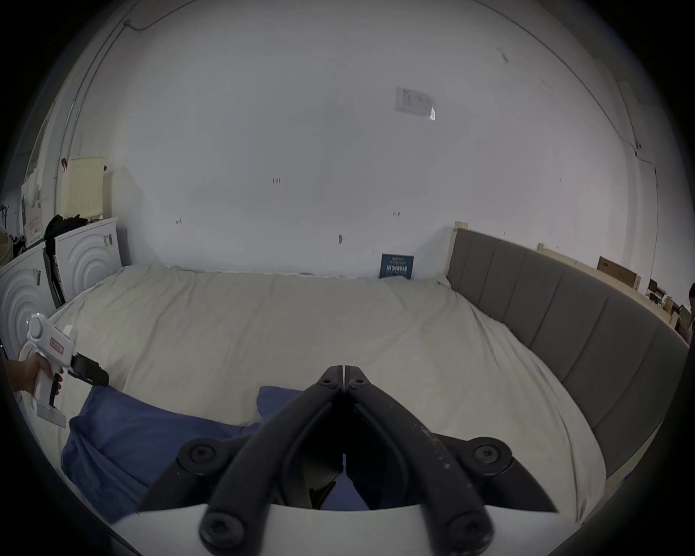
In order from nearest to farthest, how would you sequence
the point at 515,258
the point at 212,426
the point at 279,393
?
1. the point at 212,426
2. the point at 279,393
3. the point at 515,258

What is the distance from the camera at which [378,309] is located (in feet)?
2.274

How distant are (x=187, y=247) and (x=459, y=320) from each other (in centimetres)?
140.5

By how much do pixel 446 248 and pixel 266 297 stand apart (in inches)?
36.98

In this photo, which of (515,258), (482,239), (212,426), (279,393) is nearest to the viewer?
(212,426)

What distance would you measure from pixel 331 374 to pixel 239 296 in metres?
0.712

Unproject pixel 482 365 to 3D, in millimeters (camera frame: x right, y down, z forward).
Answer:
(334, 216, 408)

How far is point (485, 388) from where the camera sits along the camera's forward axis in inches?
13.51

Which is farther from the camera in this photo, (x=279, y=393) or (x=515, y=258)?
(x=515, y=258)

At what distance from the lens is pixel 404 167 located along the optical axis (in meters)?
0.899

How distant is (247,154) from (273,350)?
36.99 inches

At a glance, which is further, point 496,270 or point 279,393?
point 496,270

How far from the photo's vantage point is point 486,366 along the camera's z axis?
402 millimetres

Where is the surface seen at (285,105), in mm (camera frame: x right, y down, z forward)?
(-308, -861, 753)

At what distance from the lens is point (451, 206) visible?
973mm

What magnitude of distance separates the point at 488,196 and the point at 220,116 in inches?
61.51

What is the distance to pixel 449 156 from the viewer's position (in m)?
0.878

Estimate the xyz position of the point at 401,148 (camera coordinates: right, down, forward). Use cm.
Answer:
(26.5, -64.4, 86.6)

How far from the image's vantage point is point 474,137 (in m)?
0.831

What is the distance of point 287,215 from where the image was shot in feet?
3.136

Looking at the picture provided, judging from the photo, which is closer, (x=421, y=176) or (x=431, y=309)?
(x=431, y=309)

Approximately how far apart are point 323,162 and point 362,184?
21.7cm

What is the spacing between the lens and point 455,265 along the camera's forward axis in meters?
0.905
